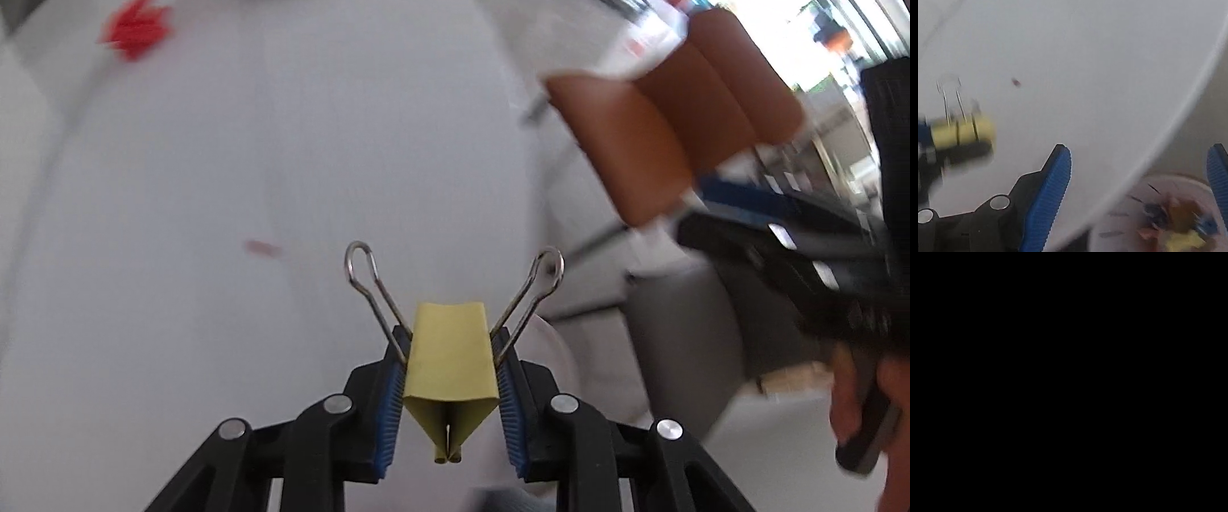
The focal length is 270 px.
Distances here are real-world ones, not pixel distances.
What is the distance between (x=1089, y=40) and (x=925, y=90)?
28.6 cm

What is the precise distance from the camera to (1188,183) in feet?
1.442

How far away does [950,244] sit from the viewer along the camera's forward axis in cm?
7.8

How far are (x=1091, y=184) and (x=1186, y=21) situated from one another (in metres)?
0.177

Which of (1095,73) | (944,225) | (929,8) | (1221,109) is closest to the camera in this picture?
(944,225)

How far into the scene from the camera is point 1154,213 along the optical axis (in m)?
0.544

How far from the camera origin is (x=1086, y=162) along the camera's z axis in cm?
24.0

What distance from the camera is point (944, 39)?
0.412 meters

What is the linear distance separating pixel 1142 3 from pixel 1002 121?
19.8 centimetres

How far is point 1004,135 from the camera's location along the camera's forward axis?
29.2 cm

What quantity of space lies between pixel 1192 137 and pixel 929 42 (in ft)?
2.786

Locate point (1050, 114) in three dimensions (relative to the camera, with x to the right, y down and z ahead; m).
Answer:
(-0.022, -0.011, 0.271)

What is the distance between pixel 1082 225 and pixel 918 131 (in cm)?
15.0

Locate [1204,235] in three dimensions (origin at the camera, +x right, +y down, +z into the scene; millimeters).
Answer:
(246, 231, 471)

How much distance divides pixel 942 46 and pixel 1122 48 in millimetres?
316

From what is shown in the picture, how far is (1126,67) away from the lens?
9.75 inches

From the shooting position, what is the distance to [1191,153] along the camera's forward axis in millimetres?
887

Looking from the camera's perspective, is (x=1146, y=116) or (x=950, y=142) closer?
(x=950, y=142)

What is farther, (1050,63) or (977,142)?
(1050,63)

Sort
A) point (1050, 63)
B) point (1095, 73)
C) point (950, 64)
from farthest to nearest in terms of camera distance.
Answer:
point (950, 64) > point (1050, 63) > point (1095, 73)

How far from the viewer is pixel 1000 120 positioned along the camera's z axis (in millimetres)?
299

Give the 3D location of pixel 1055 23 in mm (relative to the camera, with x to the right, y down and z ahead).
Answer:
(-24, -118, 305)

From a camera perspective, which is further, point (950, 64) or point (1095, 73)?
point (950, 64)
